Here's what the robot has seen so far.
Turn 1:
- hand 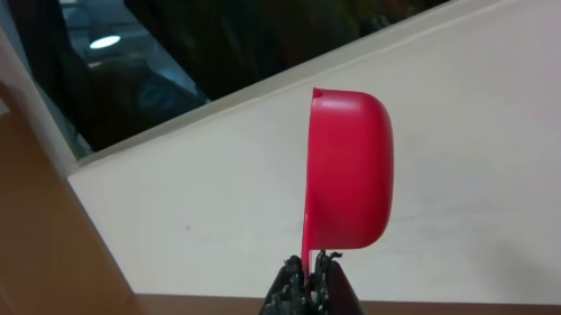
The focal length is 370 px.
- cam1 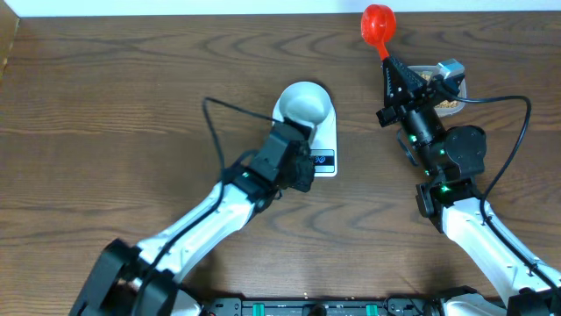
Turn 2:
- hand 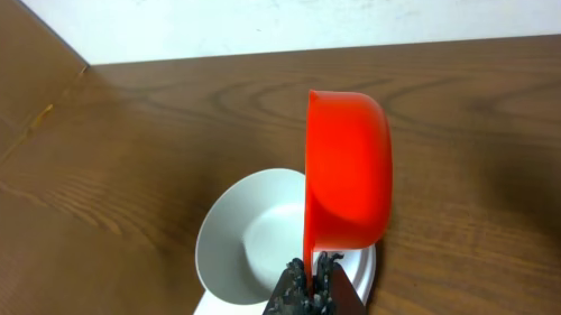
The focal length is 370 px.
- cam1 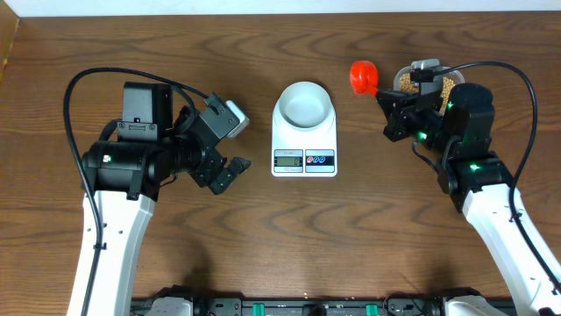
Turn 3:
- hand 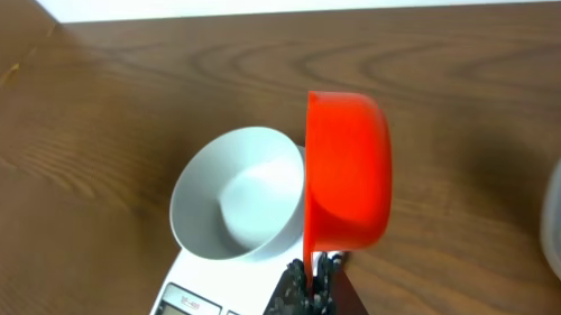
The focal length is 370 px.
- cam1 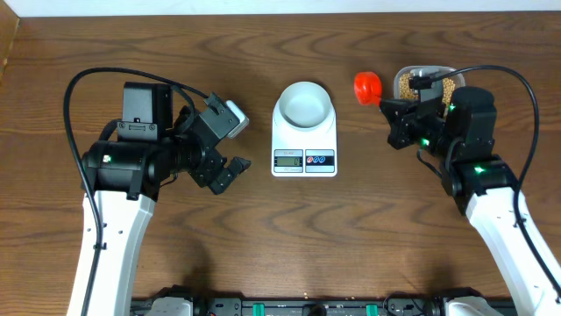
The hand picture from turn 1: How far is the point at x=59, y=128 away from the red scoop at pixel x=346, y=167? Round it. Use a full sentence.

The point at x=59, y=128 and the red scoop at pixel x=346, y=167 are 103 centimeters apart.

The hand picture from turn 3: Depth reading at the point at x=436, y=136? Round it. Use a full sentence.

The picture puts the point at x=436, y=136 at a depth of 34 centimeters.

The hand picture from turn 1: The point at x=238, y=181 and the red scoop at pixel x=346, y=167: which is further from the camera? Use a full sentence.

Of the pair the point at x=238, y=181 and the red scoop at pixel x=346, y=167, the one farther out is the point at x=238, y=181.

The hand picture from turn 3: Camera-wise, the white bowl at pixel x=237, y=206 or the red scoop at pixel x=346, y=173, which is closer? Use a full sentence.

Of the white bowl at pixel x=237, y=206 and the red scoop at pixel x=346, y=173, the camera is closer to the red scoop.

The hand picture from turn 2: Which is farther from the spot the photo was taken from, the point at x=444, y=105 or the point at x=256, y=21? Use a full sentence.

Comparing how far the point at x=444, y=105 and the point at x=256, y=21 are from the camera, the farther is the point at x=256, y=21.

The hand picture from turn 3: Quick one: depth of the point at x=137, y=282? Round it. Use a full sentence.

Along the camera's viewing axis, the point at x=137, y=282 is 39 centimeters out.

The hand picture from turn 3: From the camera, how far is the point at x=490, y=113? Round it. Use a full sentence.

Relative to the camera, the point at x=490, y=113 sits at a depth of 33 centimeters.

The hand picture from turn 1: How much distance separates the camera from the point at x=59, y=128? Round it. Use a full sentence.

The camera sees the point at x=59, y=128 at a depth of 95 centimeters.

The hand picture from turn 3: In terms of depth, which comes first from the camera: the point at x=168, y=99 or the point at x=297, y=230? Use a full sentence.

Of the point at x=168, y=99 and the point at x=297, y=230, the lower depth value goes to the point at x=297, y=230.

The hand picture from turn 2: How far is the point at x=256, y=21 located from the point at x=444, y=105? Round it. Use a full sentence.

The point at x=444, y=105 lies at a distance from the point at x=256, y=21 of about 32 centimeters.

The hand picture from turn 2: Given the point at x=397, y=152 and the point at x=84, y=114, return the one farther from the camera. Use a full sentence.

Between the point at x=397, y=152 and the point at x=84, y=114, the more distant from the lens is the point at x=84, y=114.

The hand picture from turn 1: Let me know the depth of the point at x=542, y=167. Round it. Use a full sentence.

Looking through the camera, the point at x=542, y=167 is about 37 centimeters away.

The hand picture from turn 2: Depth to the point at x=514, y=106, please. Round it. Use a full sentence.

From where the picture was taken, the point at x=514, y=106 is about 35 centimeters away.

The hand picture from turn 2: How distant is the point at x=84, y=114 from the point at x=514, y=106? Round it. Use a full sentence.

The 3D distance between the point at x=514, y=106 and the point at x=84, y=114 comes to 78 centimeters.

